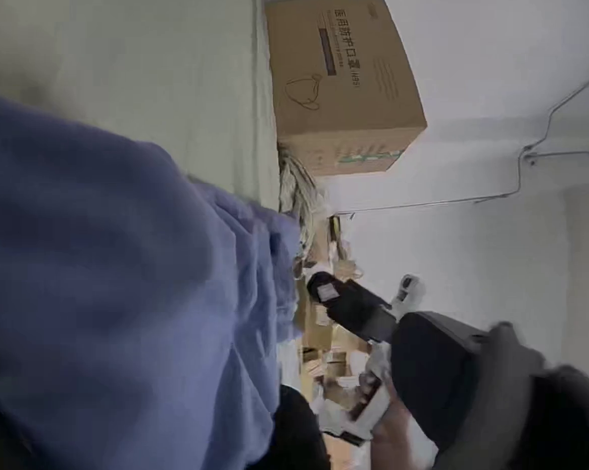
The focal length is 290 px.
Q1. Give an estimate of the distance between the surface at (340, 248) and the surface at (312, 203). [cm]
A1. 220 centimetres

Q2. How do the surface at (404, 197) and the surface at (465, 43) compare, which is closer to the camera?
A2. the surface at (465, 43)

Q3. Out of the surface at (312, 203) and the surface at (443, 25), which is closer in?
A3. the surface at (312, 203)

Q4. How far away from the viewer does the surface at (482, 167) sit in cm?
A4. 337 centimetres

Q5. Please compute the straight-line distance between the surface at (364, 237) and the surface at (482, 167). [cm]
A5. 192 centimetres

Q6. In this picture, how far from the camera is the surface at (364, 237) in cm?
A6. 357 centimetres

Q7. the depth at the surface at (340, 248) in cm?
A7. 303 centimetres

